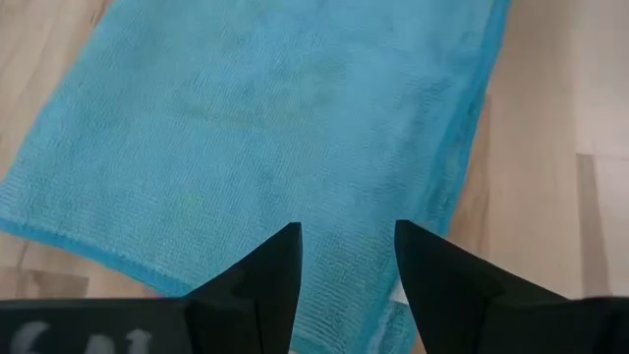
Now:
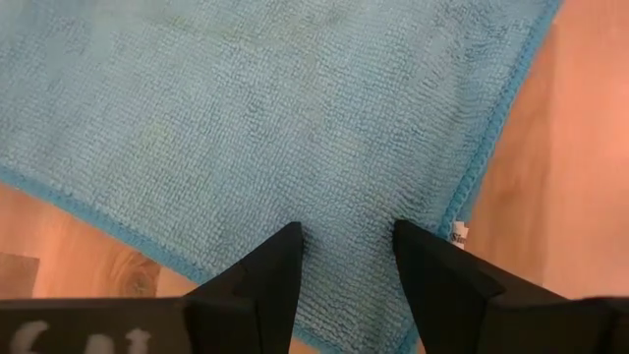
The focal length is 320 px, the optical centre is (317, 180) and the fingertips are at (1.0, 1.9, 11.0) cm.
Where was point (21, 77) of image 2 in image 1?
[79, 166]
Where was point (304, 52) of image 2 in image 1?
[300, 129]
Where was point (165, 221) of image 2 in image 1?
[201, 270]
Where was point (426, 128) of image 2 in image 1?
[398, 182]
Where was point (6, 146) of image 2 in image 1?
[70, 221]
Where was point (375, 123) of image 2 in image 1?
[360, 181]
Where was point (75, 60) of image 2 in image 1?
[118, 149]
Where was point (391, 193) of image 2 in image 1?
[376, 232]
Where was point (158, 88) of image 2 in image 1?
[187, 164]
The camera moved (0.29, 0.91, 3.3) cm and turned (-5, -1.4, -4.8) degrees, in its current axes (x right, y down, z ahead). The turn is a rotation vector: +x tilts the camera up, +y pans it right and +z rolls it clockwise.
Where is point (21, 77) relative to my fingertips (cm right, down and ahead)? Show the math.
In image 1: (79, 166)
Lens distortion: small
Without the rotation = (79, 166) rotated by (5, 1.4, 4.8) degrees = (92, 119)
Parallax in x = 92 - 21 = 71 px
Pixels from centre = 92 - 317 = -225 px
Depth = (focal length · move right - pixels from centre · move ahead) / parallax = (320 · 0.29 - (-225) · 3.3) / 71 = (92.8 - (-742.5)) / 71 = 835.3 / 71 = 11.8 cm
Right of the camera ≈ -11.1 cm
Down from the camera ≈ -3.9 cm
From the fingertips = (right, down, depth) - fingertips = (-11.1, -3.9, 11.8) - (1.0, 1.9, 11.0) = (-12.1, -5.8, 0.8) cm
Is that point where the fingertips would close? no
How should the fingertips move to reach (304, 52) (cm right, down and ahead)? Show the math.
In image 1: (300, 129)
Lens distortion: small
Without the rotation = (300, 129) rotated by (5, 1.4, 4.8) degrees = (313, 99)
Parallax in y = 99 - 52 = 47 px
Pixels from centre = 99 - 180 = -81 px
Depth = (focal length · move down - pixels from centre · move ahead) / parallax = (320 · 0.91 - (-81) · 3.3) / 47 = (291.2 - (-267.3)) / 47 = 558.5 / 47 = 11.9 cm
Right of the camera = (x - centre x) · depth / focal length = (304 - 317) · 11.9 / 320 = -0.5 cm
Down from the camera = (y - centre y) · depth / focal length = (52 - 180) · 11.9 / 320 = -4.8 cm
From the fingertips = (right, down, depth) - fingertips = (-0.5, -4.8, 11.9) - (1.0, 1.9, 11.0) = (-1.5, -6.7, 0.9) cm
Is that point where the fingertips would close? no
